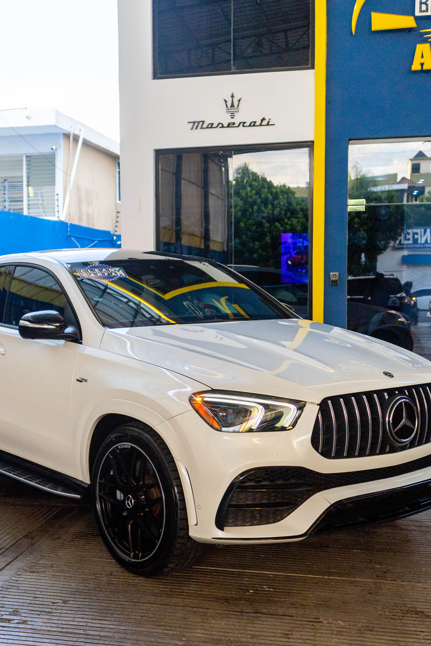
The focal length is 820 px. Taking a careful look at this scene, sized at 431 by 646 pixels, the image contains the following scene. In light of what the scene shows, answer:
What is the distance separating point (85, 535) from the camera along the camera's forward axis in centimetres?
483

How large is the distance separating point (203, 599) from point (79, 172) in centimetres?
2449

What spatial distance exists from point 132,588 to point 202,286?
6.91 ft

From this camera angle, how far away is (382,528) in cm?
502

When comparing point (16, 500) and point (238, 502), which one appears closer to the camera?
point (238, 502)

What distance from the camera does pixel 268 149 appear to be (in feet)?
29.8

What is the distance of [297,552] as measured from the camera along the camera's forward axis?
4541 millimetres

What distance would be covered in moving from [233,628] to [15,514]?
2200mm

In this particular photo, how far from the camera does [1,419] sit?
201 inches

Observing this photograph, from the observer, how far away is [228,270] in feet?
19.4

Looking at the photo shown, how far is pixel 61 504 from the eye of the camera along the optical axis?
5.54m

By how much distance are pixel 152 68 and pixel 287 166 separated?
1.91 meters

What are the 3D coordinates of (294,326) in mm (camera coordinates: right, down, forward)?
(480, 22, 5074)

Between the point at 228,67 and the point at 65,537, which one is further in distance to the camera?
the point at 228,67

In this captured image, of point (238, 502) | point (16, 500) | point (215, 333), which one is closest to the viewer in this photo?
point (238, 502)

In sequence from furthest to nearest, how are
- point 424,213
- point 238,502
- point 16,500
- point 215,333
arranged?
point 424,213 > point 16,500 > point 215,333 > point 238,502

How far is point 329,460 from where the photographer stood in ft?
12.1

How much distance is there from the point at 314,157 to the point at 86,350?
5123 millimetres

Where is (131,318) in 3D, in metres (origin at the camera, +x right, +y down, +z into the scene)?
(-0.48, -0.02, 4.65)

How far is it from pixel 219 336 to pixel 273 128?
506 cm

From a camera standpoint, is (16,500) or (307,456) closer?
(307,456)

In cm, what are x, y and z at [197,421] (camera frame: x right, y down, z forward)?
(-8, 44, 366)

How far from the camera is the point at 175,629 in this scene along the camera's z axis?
3.52 metres
